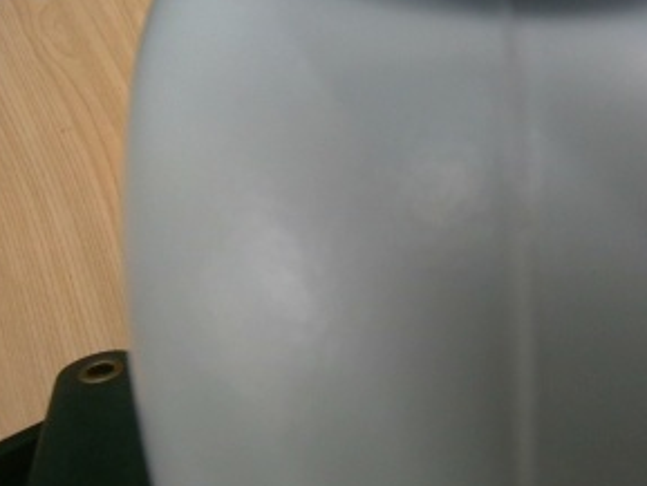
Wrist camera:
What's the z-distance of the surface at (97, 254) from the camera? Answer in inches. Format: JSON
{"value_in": 10.6}
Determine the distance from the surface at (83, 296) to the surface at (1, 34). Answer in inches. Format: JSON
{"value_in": 10.0}
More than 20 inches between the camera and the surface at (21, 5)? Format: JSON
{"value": false}
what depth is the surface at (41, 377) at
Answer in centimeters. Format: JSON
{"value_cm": 23.0}
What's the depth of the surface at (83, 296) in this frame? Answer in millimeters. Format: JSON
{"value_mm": 254}
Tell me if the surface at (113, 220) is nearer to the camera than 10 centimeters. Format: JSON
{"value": false}
